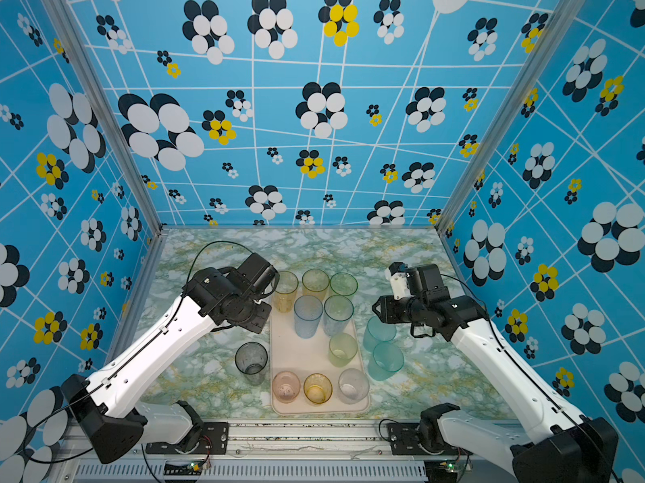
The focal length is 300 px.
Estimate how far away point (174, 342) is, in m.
0.43
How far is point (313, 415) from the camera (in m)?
0.79
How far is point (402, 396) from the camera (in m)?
0.82
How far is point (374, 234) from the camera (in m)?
1.21
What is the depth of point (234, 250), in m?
1.16
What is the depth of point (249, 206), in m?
1.20
